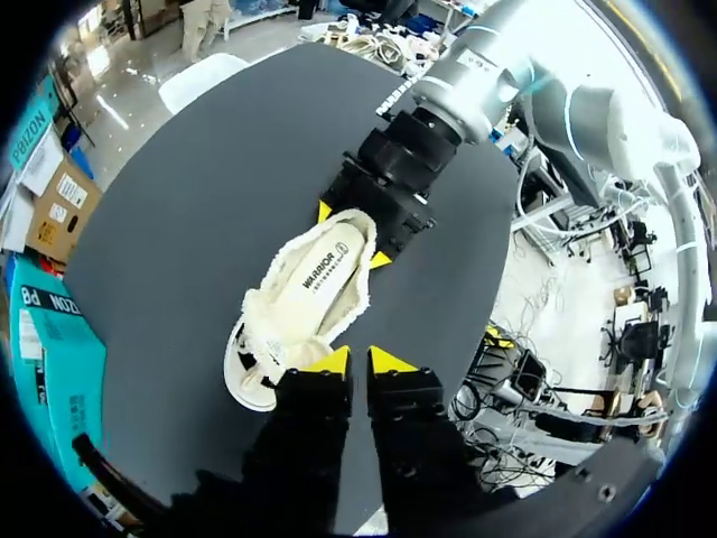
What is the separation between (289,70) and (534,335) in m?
1.98

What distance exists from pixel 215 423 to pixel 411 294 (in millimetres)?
328

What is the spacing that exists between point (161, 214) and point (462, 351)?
50.1 centimetres

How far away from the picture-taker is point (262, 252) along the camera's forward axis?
28.5 cm

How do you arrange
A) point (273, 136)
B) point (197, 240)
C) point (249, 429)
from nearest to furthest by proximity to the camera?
point (249, 429), point (197, 240), point (273, 136)

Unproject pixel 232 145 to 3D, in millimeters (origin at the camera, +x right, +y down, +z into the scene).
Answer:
(-208, -193, 308)

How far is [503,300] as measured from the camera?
1316mm

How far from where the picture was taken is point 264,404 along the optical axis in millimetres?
212

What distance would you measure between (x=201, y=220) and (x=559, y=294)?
2.35m

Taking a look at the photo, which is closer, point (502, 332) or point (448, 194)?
point (448, 194)

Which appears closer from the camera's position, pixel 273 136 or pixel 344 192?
pixel 344 192

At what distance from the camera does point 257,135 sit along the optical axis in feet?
1.06

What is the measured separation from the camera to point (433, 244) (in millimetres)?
348

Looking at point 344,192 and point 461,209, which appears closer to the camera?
point 344,192

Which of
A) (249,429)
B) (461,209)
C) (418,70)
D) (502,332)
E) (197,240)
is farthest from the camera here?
(502,332)

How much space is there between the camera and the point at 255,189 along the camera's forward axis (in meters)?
0.30

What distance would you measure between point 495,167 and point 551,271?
172.8cm

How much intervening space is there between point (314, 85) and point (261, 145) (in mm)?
199

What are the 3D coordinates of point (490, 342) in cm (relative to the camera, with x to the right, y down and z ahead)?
(67.0, 40.6, 105.2)

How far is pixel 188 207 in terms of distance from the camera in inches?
10.65

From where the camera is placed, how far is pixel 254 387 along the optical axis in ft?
0.69

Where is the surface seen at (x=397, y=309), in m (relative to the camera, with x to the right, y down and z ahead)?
(0.048, 0.061, 0.310)

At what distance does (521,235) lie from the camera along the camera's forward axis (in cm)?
150.1
